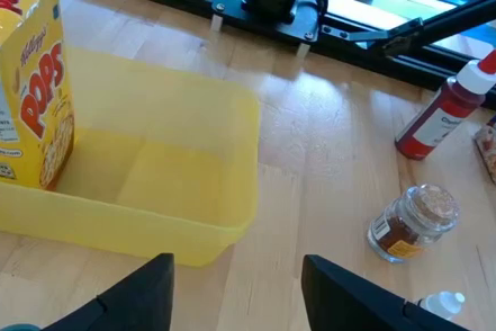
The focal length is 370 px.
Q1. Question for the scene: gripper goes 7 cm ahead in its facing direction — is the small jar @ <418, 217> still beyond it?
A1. yes

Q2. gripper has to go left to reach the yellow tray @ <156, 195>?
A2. yes

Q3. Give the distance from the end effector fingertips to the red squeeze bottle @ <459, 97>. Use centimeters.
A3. 30.6 cm

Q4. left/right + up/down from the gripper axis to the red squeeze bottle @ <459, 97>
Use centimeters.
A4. right: 20.6 cm, up: 3.8 cm

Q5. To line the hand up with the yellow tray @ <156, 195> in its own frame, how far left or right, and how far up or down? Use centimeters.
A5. left: 4.7 cm, down: 3.3 cm

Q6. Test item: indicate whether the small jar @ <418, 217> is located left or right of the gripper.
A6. right

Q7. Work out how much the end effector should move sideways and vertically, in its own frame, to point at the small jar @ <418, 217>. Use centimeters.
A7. right: 13.9 cm, down: 3.8 cm

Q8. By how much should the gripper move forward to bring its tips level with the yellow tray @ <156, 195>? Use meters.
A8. 0.170 m

